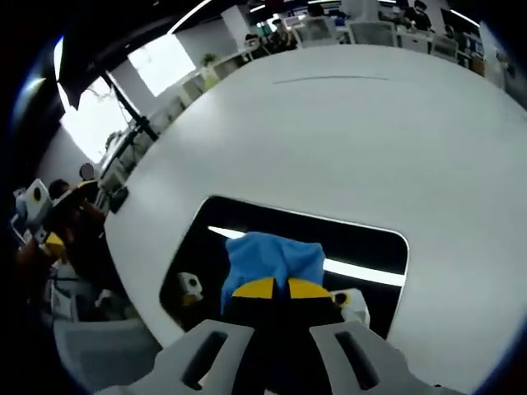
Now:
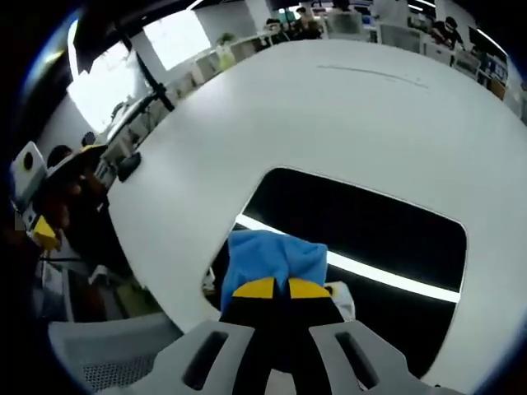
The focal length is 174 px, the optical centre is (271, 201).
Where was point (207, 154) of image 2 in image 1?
[173, 186]
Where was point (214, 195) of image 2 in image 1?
[174, 221]
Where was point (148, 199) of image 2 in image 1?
[134, 227]
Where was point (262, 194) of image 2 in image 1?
[202, 219]
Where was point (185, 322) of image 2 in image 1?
[157, 323]
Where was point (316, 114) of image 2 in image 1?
[257, 136]
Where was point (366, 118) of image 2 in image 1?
[304, 128]
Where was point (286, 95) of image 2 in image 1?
[238, 120]
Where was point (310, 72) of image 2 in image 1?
[265, 90]
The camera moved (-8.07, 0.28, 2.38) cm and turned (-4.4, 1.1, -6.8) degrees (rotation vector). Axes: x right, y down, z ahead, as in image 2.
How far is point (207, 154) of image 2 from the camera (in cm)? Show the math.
Match in image 1: (173, 186)
Lens distortion: too large to triangulate
Estimated depth ≈ 25.4 cm
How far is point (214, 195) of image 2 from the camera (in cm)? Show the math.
Match in image 1: (174, 221)
Lens distortion: too large to triangulate
Estimated depth ≈ 20.3 cm
